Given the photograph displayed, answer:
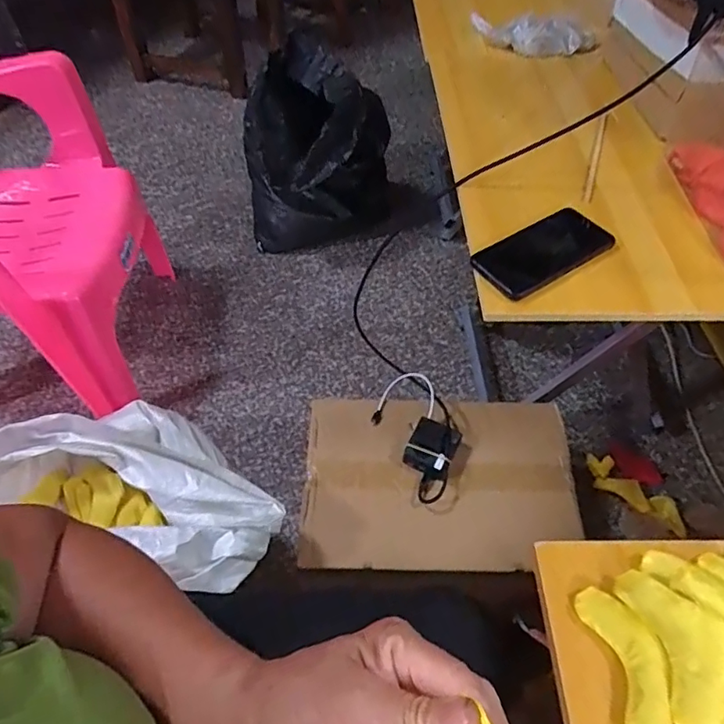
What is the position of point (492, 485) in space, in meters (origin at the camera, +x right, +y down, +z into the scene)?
(0.203, 0.191, 0.828)

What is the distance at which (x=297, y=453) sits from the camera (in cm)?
104.3

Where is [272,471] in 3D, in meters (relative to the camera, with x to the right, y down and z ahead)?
(-0.172, 0.211, 1.025)

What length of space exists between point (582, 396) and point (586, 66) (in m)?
0.637

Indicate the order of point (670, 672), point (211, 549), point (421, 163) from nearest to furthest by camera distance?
point (670, 672)
point (211, 549)
point (421, 163)

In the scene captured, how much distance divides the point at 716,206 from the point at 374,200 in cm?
89.4

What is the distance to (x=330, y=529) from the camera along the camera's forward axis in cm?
78.9

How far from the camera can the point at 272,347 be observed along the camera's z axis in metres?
1.212

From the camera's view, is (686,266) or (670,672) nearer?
(670,672)

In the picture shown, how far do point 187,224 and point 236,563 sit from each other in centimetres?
108.0

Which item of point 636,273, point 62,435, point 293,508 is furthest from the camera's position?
point 293,508

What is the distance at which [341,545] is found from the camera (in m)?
0.779

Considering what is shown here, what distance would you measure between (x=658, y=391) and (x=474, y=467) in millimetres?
600

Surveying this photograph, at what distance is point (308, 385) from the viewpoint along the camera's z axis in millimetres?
1152

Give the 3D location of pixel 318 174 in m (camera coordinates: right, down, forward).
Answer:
(-0.102, -0.438, 1.249)

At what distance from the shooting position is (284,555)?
957 millimetres

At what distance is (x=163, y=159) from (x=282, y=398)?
103.9 cm

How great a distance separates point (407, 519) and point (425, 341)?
0.528 m

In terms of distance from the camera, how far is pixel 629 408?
115.4 centimetres

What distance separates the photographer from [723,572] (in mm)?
414

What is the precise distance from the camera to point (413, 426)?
0.864 metres

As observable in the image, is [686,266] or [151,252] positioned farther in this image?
[151,252]

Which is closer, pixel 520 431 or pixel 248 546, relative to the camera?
pixel 248 546
